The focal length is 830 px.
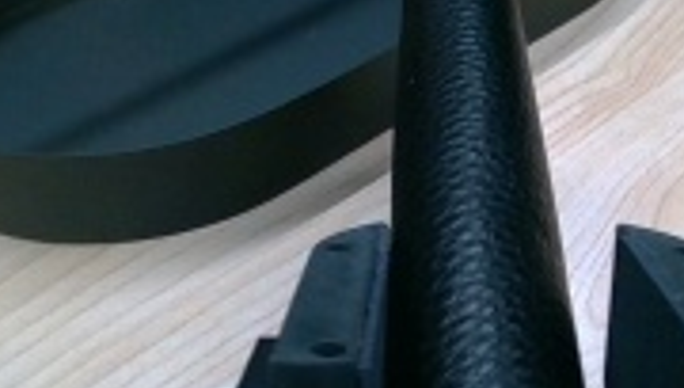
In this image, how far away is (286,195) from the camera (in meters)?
0.24

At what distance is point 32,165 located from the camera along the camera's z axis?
21.7 cm

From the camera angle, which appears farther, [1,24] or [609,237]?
[1,24]

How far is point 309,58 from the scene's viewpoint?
298 millimetres

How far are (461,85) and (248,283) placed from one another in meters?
0.10

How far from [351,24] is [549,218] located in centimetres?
21.2

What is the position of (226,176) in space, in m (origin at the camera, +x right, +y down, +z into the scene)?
(-0.031, -0.004, 0.230)

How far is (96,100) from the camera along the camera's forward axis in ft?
0.93

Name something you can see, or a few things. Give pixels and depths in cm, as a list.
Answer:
- case (473, 135): 12.3 cm

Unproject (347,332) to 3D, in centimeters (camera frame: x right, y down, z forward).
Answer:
(0.1, 1.3, 7.8)

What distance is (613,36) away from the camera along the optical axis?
0.30m

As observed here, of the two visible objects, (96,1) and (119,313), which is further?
(96,1)

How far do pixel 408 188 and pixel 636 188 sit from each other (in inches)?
5.51

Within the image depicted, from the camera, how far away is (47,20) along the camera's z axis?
32.2 centimetres

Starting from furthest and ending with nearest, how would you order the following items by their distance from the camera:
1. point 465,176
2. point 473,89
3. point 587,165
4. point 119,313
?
point 587,165 → point 119,313 → point 473,89 → point 465,176

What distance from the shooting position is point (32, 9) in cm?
32.5

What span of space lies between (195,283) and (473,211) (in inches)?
5.10

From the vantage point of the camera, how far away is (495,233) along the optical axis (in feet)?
0.33
